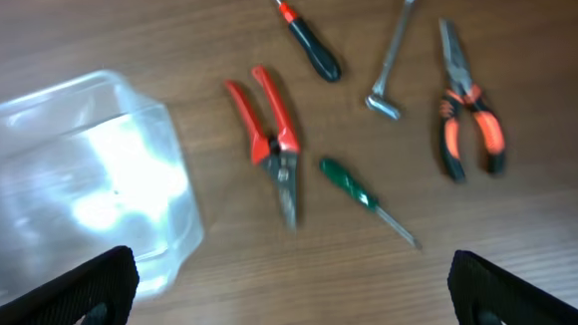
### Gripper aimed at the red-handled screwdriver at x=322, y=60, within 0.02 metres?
no

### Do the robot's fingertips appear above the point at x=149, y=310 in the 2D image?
yes

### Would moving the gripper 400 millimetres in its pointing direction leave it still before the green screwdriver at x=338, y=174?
no

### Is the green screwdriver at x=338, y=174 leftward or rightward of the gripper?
right

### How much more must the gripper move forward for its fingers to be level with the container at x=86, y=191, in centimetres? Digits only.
23.4

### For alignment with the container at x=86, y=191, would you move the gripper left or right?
left

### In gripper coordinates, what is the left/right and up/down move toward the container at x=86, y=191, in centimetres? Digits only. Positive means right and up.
(-23.4, -12.6)

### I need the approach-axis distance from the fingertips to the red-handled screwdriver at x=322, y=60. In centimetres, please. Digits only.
26.1

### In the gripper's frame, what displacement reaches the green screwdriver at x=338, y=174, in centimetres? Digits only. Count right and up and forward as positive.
(4.5, -9.0, 21.1)

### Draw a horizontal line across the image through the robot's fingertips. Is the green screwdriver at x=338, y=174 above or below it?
above

